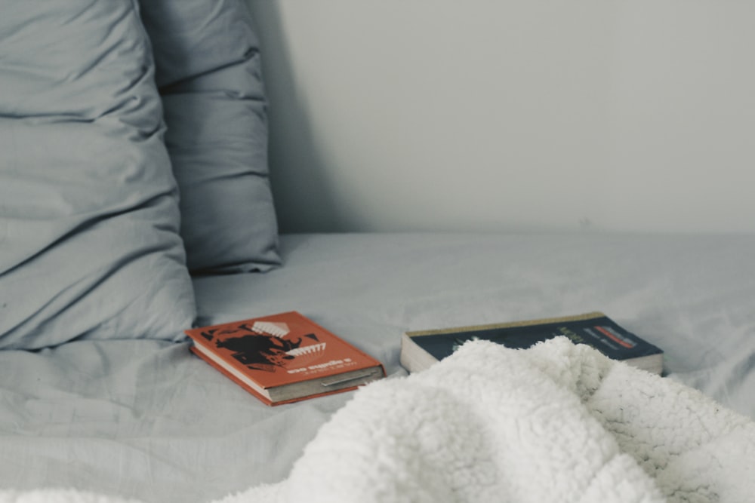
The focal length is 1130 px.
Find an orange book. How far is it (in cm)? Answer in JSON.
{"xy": [284, 357], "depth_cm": 103.6}
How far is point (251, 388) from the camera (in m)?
0.995
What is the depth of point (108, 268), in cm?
110.4
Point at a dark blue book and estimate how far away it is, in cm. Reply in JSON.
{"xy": [532, 335], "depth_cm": 107.4}
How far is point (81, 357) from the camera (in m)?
1.049
